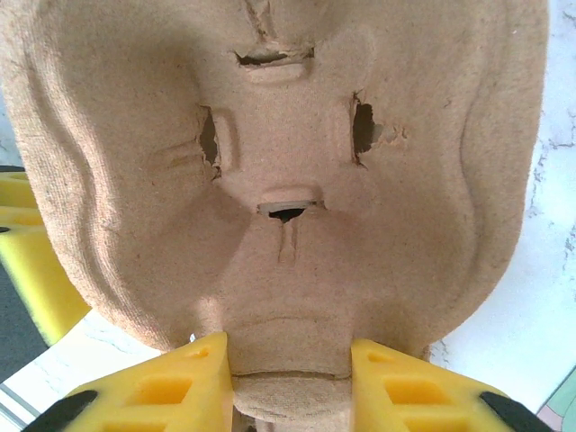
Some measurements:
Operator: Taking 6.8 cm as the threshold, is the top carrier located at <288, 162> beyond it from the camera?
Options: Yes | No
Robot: Yes
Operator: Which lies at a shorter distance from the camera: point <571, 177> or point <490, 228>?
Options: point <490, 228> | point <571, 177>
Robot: point <490, 228>
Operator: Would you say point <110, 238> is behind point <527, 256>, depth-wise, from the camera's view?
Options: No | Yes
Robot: No
